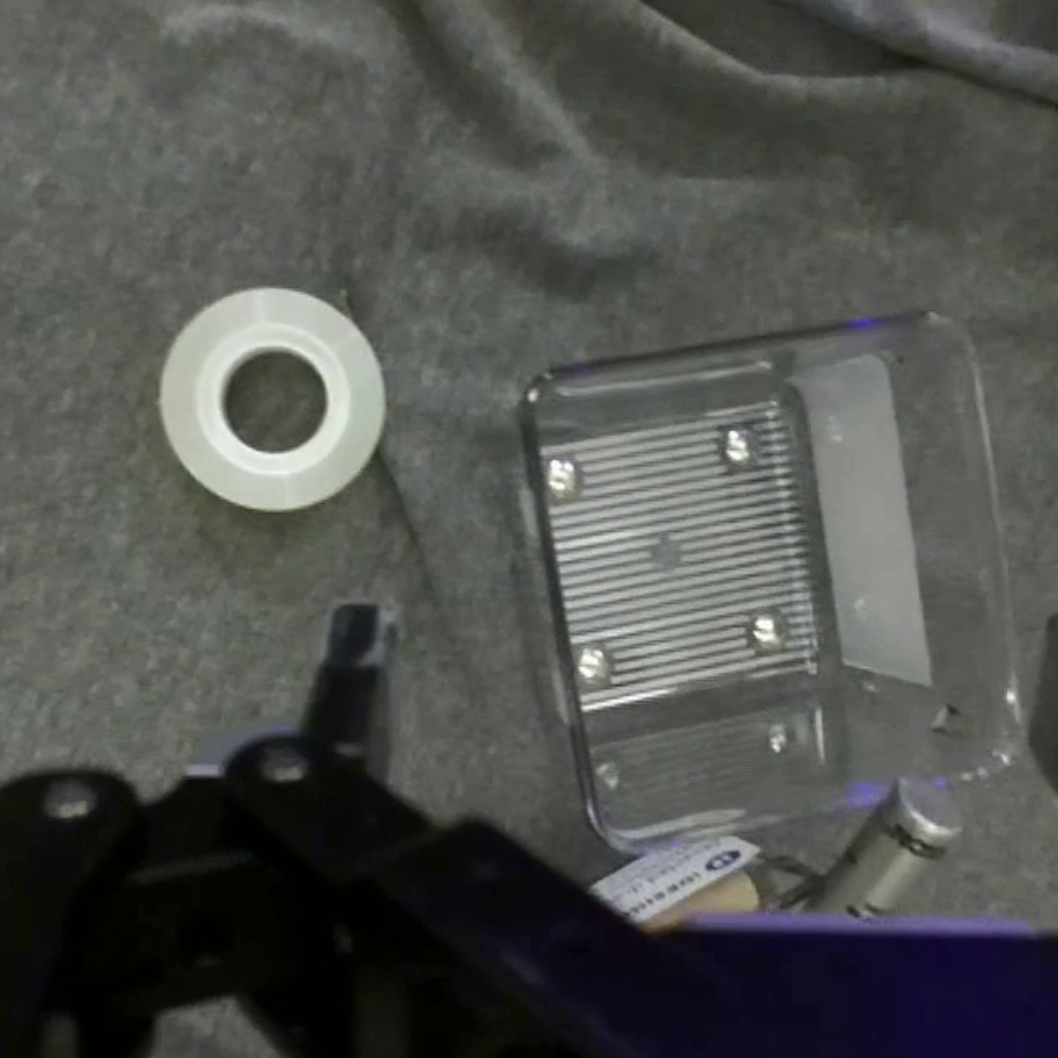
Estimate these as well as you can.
<question>How wide does the hand have to open to take the tape roll? (in cm) Round it.</question>
<answer>approximately 5 cm</answer>
<question>What's the range from the camera to the tape roll? (in cm) Round it.</question>
<answer>approximately 29 cm</answer>
